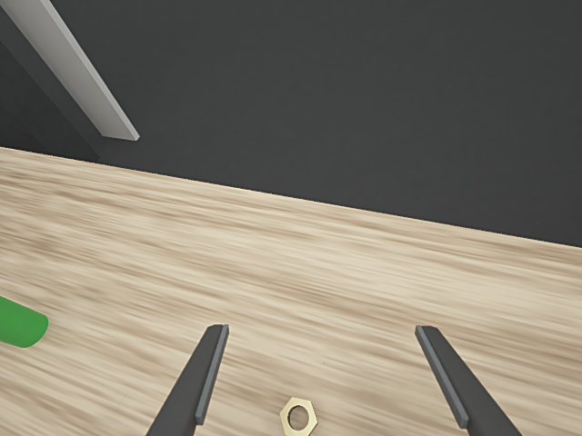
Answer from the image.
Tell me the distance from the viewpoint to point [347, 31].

Around 83.9 inches

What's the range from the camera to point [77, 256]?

Around 11.4 inches

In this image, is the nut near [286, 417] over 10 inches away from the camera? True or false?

False

